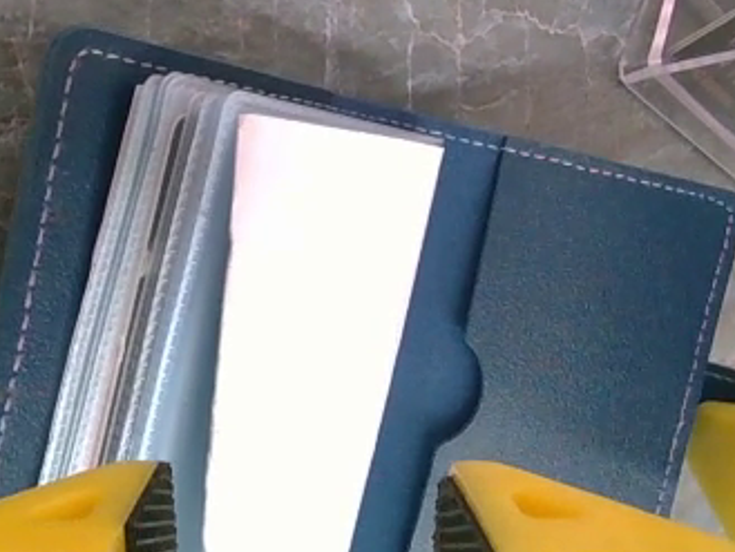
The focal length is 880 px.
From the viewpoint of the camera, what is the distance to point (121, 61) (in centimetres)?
12.9

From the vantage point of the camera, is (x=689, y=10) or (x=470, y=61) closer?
(x=470, y=61)

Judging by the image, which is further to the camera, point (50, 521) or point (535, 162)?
point (535, 162)

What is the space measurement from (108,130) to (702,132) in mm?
182

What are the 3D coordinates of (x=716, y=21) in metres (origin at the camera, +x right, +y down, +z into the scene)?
(0.083, -0.061, 0.211)

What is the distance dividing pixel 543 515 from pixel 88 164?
83 mm

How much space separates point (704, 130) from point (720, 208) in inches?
2.62

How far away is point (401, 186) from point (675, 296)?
0.266 feet

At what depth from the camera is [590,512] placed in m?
0.082

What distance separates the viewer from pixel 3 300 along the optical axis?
0.420ft

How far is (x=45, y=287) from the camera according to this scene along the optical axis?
12.9 centimetres

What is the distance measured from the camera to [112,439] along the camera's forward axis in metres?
0.137

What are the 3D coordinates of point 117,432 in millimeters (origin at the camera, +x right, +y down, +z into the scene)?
(-39, 24, 137)

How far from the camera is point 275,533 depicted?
0.150 metres

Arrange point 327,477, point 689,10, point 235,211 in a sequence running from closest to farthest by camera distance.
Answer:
point 235,211 < point 327,477 < point 689,10

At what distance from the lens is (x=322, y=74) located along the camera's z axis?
0.160m

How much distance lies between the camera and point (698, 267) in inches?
7.61

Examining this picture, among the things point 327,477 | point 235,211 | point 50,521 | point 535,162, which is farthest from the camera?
point 535,162

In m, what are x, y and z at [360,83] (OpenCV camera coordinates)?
(-0.001, -0.037, 0.166)

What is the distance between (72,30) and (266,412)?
6.6cm

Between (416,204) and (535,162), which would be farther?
(535,162)

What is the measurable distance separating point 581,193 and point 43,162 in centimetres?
10.7

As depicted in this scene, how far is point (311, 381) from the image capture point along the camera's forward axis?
14.3 cm
